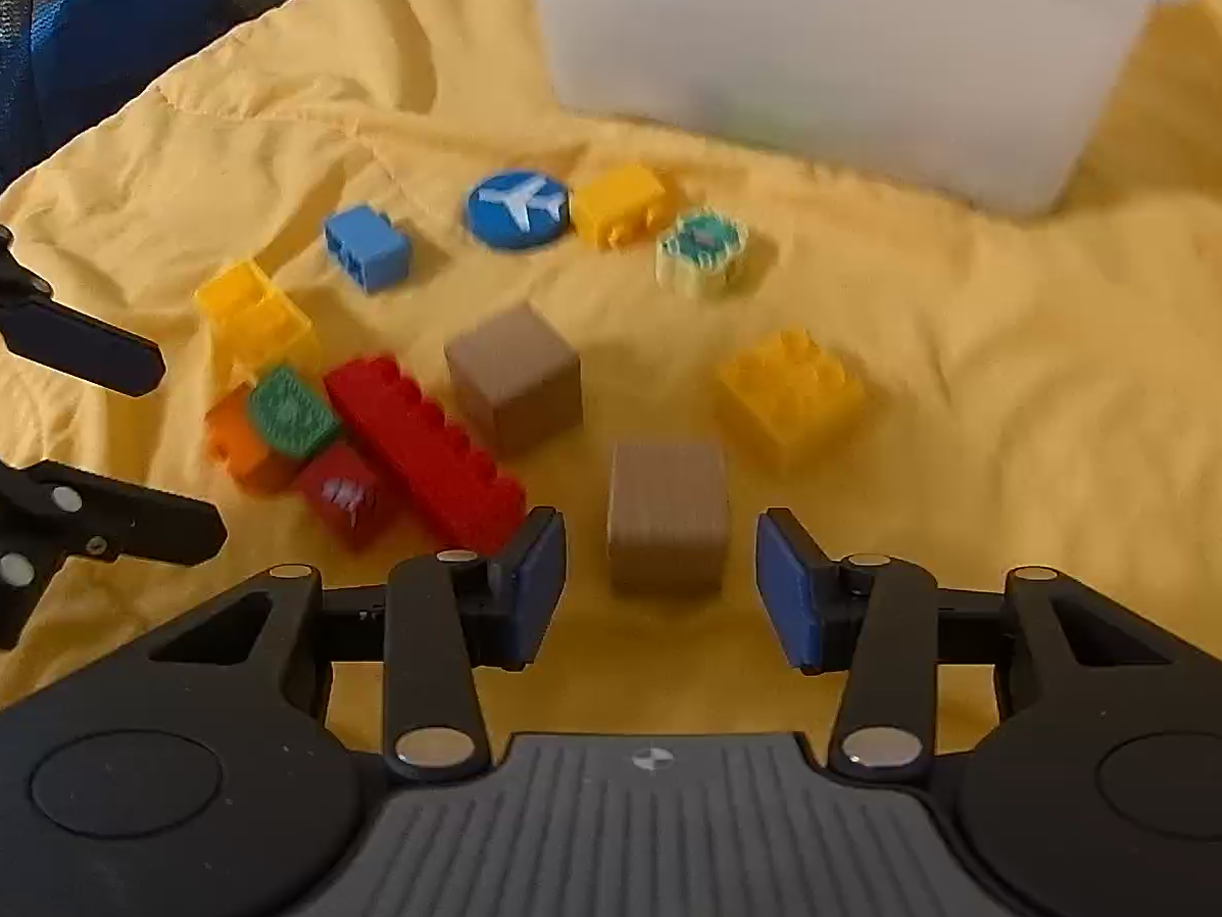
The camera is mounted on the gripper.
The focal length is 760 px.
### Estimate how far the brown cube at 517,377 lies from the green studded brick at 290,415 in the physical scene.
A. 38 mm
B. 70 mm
B

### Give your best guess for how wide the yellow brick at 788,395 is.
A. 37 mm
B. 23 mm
A

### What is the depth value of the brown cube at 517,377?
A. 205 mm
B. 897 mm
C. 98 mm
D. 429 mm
A

